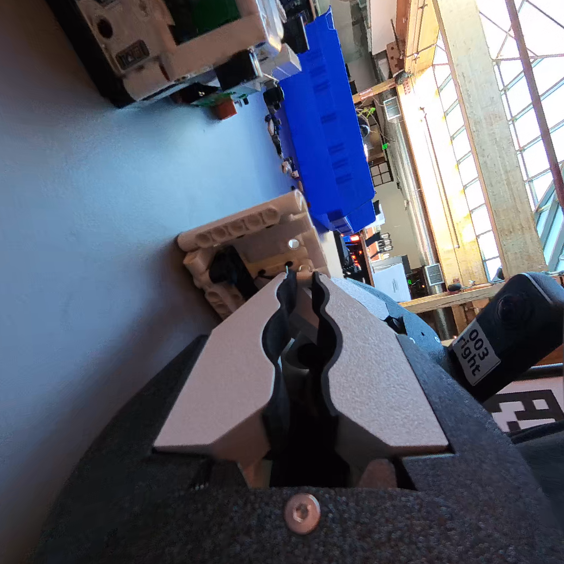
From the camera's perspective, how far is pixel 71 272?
89 mm

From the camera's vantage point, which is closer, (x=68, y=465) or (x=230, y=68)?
(x=68, y=465)

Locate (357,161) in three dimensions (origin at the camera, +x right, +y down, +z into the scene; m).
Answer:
(0.119, -0.180, 0.456)

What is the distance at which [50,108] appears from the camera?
0.101m

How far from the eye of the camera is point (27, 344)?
7.4 centimetres

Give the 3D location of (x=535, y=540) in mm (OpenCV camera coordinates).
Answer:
(43, 44, 42)

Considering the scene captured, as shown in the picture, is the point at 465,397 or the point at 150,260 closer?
the point at 465,397

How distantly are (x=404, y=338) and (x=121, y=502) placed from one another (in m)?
0.082

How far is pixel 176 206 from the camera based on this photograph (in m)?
0.146

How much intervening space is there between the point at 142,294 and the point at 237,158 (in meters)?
0.162

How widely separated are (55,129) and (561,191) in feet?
20.819

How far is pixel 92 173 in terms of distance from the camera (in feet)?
0.352

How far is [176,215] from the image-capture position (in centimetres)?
14.5

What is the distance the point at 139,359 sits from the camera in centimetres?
10.1

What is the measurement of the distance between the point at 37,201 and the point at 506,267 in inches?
220.09

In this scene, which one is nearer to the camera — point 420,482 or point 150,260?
point 420,482

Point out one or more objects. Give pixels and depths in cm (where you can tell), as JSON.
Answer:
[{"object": "blue bin", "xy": [327, 121], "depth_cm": 47.1}, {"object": "truck", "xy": [168, 26], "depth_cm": 12.0}, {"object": "sub-assembly", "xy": [252, 239]}]

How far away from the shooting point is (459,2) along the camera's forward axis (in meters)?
4.805
